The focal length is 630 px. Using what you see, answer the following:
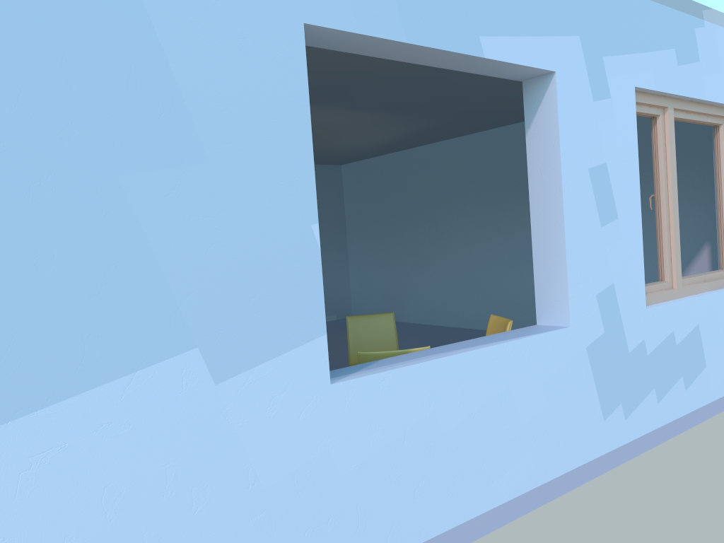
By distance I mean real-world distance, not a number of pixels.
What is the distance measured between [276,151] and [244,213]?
0.80ft

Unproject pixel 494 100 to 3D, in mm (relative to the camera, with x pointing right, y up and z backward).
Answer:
(1295, 1668, -6126)

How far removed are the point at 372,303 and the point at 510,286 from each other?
2.85 metres

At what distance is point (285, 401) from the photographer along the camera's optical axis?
2108mm

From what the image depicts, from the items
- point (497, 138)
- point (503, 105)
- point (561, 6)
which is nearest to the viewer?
point (561, 6)

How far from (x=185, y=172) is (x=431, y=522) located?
5.46ft

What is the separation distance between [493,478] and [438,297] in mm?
5861

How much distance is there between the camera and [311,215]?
218 centimetres

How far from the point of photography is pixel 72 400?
5.55 ft

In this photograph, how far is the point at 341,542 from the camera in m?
2.24

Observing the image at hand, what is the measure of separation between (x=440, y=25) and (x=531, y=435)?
6.14ft

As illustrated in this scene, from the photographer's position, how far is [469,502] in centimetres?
267

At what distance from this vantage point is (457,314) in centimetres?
830

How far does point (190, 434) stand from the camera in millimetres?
1898

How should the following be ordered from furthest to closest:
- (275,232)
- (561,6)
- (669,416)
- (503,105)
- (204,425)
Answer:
(503,105), (669,416), (561,6), (275,232), (204,425)

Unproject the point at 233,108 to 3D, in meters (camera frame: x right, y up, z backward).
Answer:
(-0.41, 0.52, -2.00)

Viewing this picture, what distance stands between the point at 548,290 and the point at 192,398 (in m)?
1.99

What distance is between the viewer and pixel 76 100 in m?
1.71

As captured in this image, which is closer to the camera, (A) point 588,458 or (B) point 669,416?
(A) point 588,458

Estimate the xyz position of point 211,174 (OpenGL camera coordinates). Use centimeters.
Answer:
(-47, 30, -195)

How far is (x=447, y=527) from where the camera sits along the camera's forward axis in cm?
258

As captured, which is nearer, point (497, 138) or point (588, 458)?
point (588, 458)
